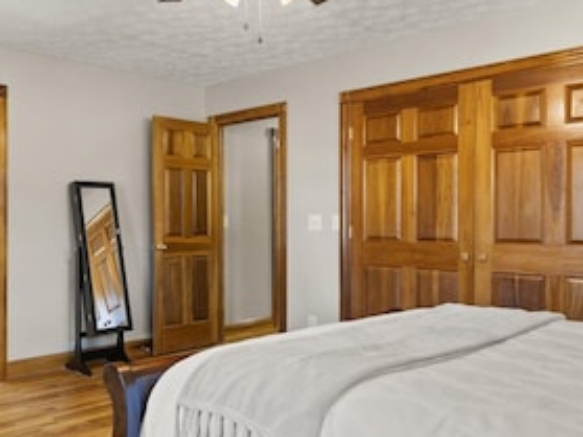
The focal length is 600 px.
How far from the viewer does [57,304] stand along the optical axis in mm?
4618

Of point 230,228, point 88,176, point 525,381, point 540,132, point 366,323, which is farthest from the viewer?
point 230,228

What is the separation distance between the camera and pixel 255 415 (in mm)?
1426

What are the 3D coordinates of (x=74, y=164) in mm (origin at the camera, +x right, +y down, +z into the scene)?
(-1789, -444, 4733)

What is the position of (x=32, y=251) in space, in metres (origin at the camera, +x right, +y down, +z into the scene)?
(-2.03, 0.26, 4.45)

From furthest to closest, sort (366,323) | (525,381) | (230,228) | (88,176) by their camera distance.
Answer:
(230,228), (88,176), (366,323), (525,381)

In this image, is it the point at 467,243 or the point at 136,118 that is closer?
the point at 467,243

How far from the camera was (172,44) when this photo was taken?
434cm

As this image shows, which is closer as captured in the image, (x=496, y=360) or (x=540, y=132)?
(x=496, y=360)

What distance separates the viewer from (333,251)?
15.8 feet

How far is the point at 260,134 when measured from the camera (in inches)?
259

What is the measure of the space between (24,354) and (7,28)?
2383 millimetres

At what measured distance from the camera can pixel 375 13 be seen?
154 inches

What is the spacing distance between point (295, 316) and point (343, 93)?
72.1 inches

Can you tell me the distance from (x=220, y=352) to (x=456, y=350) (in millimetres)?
713

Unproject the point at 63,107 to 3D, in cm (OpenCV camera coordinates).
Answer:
(-184, -89, 465)

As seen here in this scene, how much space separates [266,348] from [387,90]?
3220 mm

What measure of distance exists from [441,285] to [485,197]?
2.16 feet

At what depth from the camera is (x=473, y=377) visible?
160cm

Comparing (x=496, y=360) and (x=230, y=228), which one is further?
(x=230, y=228)

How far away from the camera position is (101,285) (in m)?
4.73

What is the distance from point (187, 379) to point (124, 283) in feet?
11.6

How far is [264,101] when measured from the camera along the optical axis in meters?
5.27
